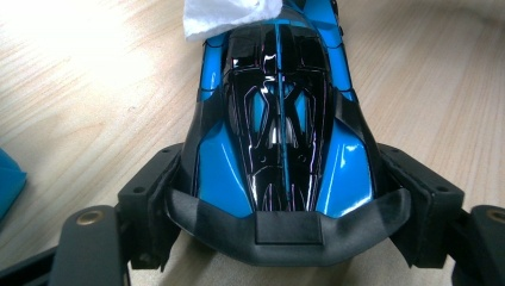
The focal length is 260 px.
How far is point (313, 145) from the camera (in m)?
0.09
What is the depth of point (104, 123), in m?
0.12
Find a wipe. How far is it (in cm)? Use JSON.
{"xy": [212, 16], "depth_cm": 10.1}
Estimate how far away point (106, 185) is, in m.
0.11
